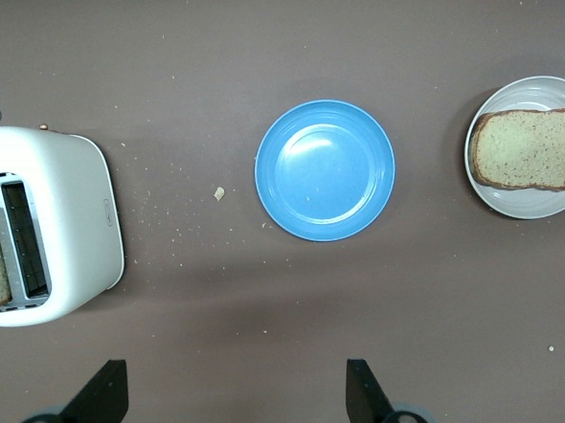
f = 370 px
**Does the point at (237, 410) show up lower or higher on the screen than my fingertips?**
lower

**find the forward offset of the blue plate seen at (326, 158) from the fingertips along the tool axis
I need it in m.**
0.387 m

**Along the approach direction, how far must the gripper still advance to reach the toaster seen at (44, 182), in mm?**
239 mm

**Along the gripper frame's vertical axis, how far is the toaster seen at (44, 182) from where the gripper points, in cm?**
up 9.0 cm

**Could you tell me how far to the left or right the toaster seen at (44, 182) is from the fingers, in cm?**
left 22.3 cm

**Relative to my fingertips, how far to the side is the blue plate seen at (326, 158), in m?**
right 0.103 m

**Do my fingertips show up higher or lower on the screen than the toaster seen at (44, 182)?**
lower

